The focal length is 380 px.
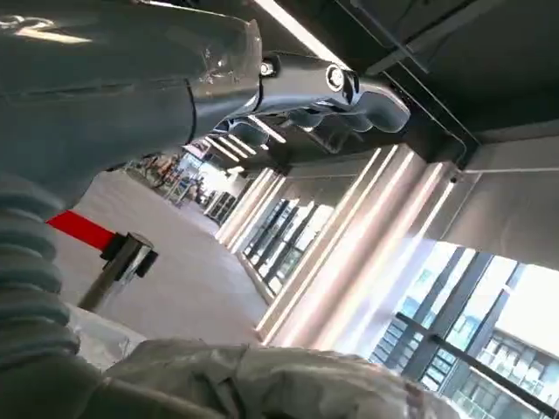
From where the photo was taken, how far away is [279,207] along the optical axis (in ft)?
17.61

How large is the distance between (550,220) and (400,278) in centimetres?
120.8

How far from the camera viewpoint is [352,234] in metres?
3.26

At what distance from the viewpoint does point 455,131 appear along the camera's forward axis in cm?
316.6

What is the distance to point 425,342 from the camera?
2795mm

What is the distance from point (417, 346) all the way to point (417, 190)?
4.304 ft

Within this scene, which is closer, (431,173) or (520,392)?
(520,392)

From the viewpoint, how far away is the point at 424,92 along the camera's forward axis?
124.95 inches

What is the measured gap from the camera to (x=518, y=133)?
2.74 meters

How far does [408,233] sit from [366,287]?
1.909 ft

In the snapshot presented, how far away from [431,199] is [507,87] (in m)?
1.05

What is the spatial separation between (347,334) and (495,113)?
2183mm

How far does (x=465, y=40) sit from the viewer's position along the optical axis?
2532mm

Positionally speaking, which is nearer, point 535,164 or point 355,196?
point 535,164

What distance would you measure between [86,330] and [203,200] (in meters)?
4.62

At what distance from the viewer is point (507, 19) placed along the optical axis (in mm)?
2219

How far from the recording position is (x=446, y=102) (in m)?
3.23

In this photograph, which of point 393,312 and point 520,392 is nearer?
point 520,392

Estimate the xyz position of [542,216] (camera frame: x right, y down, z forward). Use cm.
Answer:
(178.8, 4.4, 238.2)

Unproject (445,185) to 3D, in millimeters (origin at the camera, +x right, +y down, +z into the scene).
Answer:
(1438, -209, 3132)

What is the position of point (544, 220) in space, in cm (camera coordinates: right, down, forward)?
(178.4, 7.4, 235.9)
